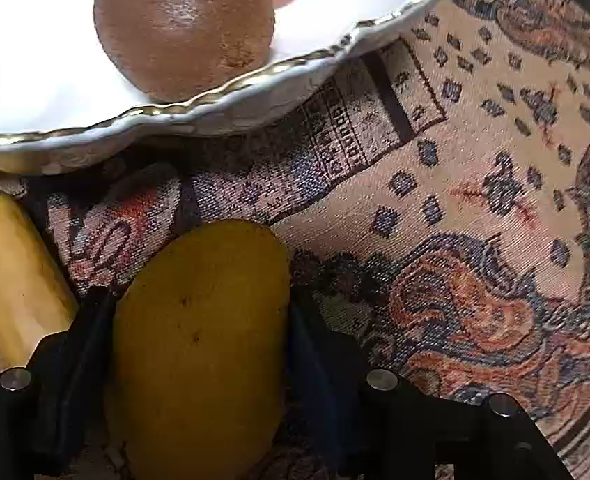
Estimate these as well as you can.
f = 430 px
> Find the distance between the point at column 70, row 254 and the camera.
In this image, the depth of the point at column 70, row 254 is roughly 13.1 centimeters.
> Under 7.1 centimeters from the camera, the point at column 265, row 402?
No.
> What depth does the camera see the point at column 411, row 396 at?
Looking through the camera, the point at column 411, row 396 is about 7.9 centimeters away.
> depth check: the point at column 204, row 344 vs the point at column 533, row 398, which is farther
Comparing the point at column 204, row 344 with the point at column 533, row 398, the object at greater depth is the point at column 533, row 398.
